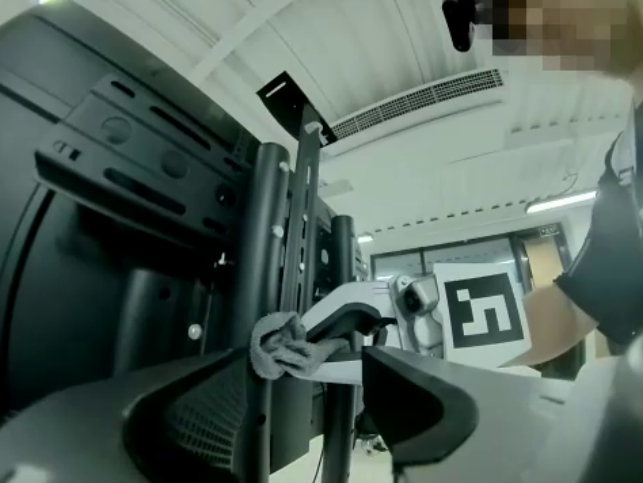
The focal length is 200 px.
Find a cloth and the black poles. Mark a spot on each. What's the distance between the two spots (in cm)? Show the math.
Cloth: at (277, 350), depth ≈ 14.5 cm
Black poles: at (266, 246), depth ≈ 20.6 cm
Difference across the image ≈ 8.2 cm
Depth difference = 20.6 - 14.5 = 6.1 cm
Distance = √(difference across the image² + depth difference²) = √(8.2² + 6.1²) = 10.2 cm
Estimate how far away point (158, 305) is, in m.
0.196
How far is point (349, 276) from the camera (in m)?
0.373
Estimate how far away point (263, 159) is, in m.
0.243
